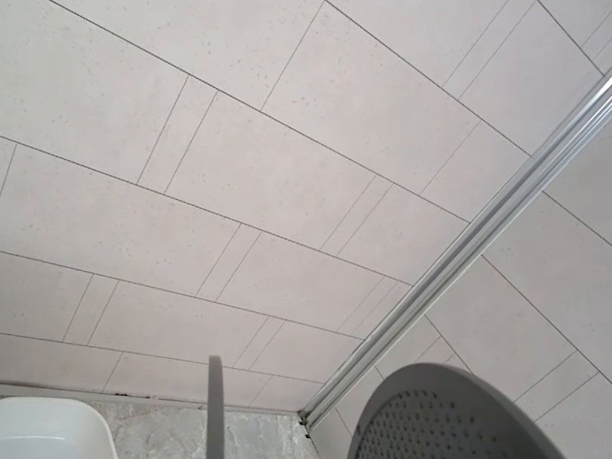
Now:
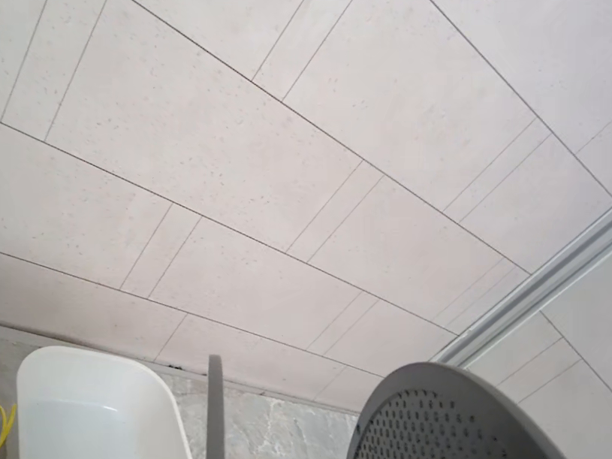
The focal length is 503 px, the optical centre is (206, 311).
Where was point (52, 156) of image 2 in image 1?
out of view
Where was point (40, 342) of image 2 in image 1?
[0, 391]
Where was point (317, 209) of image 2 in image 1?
[213, 262]
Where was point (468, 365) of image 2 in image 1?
[375, 363]
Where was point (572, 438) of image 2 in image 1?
hidden
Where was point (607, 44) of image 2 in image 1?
[417, 118]
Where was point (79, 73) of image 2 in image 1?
[2, 199]
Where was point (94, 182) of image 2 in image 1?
[26, 269]
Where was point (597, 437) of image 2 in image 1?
hidden
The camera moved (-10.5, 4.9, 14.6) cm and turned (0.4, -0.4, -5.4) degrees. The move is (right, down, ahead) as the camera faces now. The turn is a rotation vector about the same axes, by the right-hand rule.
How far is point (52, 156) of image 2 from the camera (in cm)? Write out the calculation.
Match in image 1: out of view, so can't triangulate
Depth by eye ≈ 45.1 cm
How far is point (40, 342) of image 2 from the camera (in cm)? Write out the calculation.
Match in image 1: (0, 391)
Lens distortion: small, but non-square pixels can throw off triangulation
Depth by eye ≈ 56.7 cm
